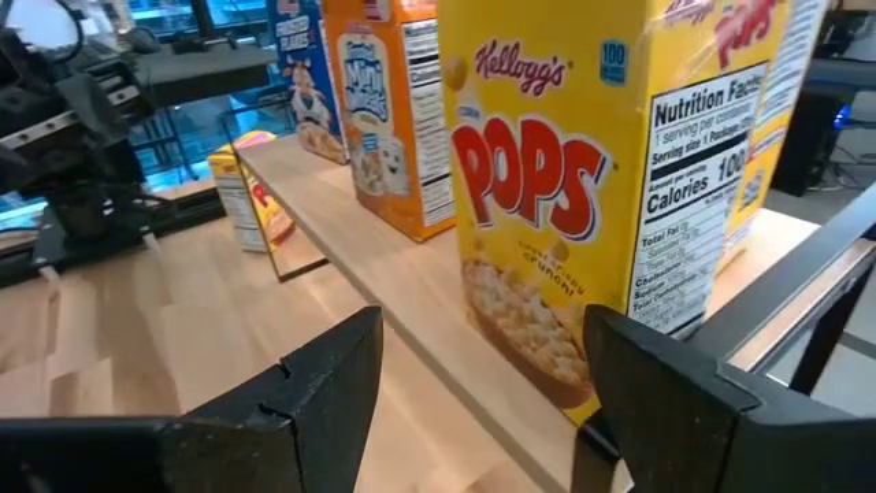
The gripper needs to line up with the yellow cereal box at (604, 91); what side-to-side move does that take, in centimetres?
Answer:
About 2.3 cm to the right.
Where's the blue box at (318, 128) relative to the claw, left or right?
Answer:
Left for the blue box at (318, 128).
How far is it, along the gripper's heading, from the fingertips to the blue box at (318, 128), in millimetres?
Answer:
Roughly 256 mm.
